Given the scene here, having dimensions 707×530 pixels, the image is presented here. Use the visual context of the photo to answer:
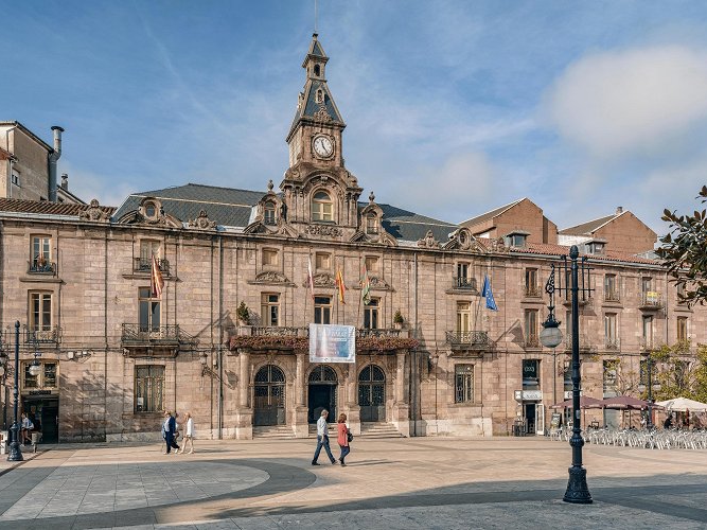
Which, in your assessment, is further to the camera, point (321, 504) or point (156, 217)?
point (156, 217)

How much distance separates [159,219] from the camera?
128ft

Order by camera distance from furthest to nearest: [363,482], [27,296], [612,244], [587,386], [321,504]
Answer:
[612,244] > [587,386] > [27,296] > [363,482] > [321,504]

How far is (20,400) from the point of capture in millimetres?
35555

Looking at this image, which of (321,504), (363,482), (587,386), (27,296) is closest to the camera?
(321,504)

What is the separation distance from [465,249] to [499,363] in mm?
7712

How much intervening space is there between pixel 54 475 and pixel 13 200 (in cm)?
2282

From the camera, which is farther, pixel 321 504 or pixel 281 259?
pixel 281 259

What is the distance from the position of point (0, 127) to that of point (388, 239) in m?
27.3

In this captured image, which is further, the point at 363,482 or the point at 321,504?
the point at 363,482

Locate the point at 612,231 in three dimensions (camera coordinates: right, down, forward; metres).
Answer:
(22.00, -2.84, 60.06)

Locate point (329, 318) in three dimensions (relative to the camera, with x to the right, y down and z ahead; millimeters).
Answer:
(-1470, 3224, 42363)

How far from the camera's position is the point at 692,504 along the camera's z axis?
17113 mm

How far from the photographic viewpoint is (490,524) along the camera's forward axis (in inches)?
559

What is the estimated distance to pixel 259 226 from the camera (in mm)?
40885

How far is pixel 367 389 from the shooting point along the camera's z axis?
42479mm

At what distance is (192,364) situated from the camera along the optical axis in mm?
38914

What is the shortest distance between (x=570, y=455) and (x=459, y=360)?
1510cm

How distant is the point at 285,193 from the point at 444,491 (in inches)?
1033

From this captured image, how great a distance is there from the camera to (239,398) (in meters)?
39.5

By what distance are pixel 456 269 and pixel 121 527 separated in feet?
112

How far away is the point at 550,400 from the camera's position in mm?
46756

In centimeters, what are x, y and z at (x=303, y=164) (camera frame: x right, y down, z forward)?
(-302, -608, 4263)
